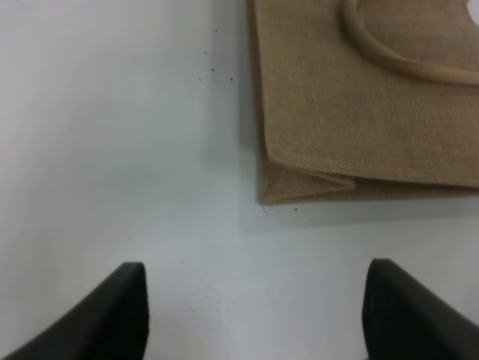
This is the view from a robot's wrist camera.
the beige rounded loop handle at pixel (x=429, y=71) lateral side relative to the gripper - Right
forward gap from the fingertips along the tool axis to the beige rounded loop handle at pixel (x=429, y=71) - 276 millimeters
